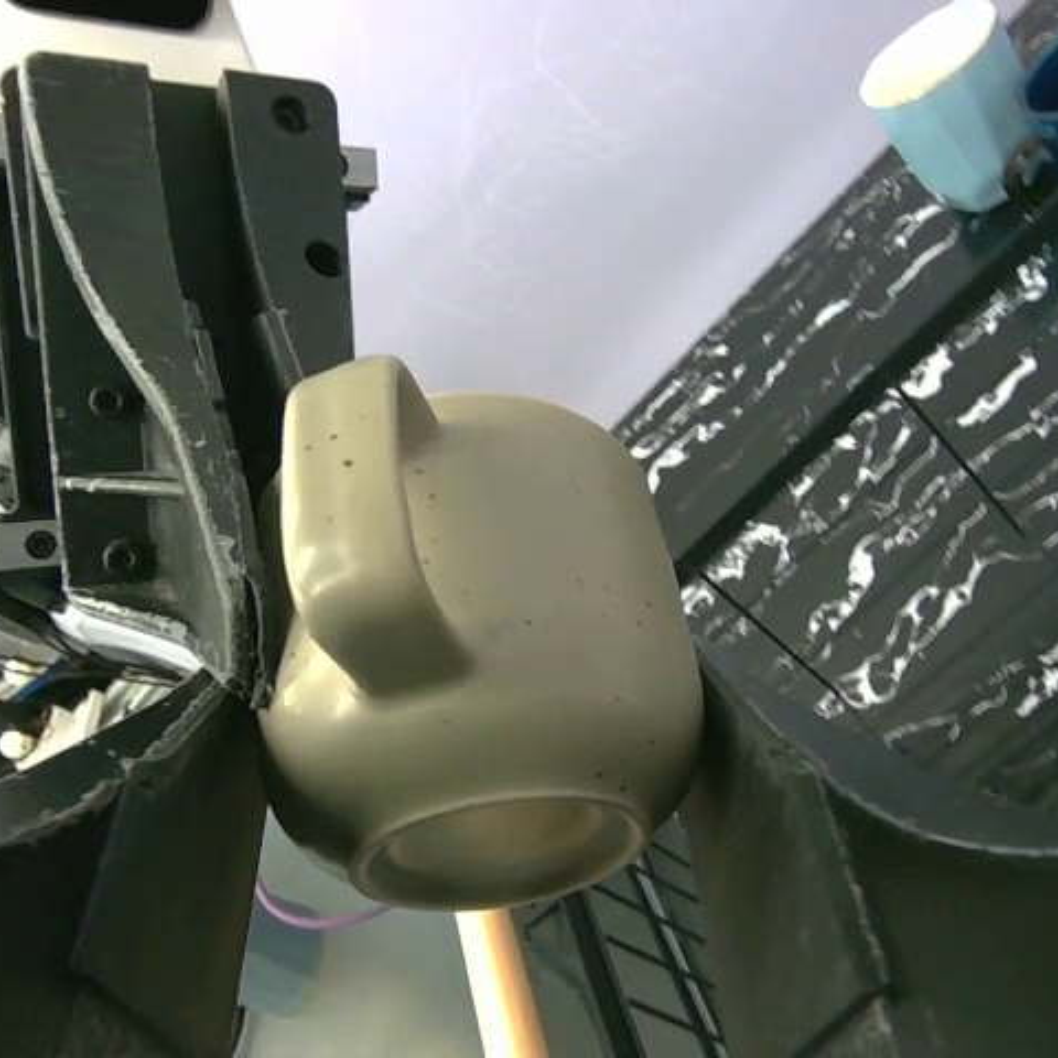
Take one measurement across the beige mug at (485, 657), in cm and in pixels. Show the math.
True size ≈ 7.2 cm
Endpoints: (467, 906), (505, 396)
Size in the image = √((505 - 467)² + (906 - 396)²) = 511 px
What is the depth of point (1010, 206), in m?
0.570
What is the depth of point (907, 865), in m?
0.062
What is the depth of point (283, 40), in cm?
62.0
